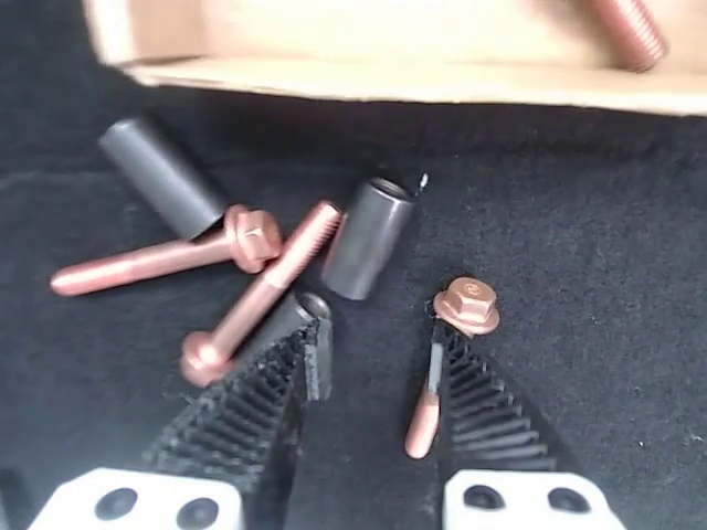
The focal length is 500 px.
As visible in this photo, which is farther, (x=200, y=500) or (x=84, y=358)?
(x=84, y=358)

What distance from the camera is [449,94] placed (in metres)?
0.108

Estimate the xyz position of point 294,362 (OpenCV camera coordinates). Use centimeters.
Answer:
(-1.2, 2.4, 11.4)

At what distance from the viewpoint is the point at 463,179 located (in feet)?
0.534

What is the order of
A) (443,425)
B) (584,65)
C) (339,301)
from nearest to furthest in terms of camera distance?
(443,425) → (584,65) → (339,301)

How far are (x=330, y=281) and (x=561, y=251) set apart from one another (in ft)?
0.257

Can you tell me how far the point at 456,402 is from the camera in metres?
0.103

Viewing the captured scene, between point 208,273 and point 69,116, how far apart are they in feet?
0.228

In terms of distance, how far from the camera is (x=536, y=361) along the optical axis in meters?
0.187

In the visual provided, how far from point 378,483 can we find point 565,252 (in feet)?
0.419

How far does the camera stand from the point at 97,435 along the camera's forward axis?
0.743 feet

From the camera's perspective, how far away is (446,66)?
5.52 inches

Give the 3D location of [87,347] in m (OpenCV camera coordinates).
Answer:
(-0.107, 0.037, 0.207)

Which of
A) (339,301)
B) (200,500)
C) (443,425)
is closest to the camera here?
(200,500)

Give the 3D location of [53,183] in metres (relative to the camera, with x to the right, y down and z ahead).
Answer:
(-0.104, -0.026, 0.178)

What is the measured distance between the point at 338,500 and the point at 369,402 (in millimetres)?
58

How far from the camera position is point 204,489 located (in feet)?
0.239

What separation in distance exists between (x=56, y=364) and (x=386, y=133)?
0.550 feet

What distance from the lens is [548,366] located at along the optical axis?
0.188 meters

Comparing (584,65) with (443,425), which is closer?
(443,425)

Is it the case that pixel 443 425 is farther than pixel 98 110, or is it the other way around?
pixel 98 110

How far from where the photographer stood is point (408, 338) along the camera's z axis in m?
0.189

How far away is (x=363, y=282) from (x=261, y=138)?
0.189ft
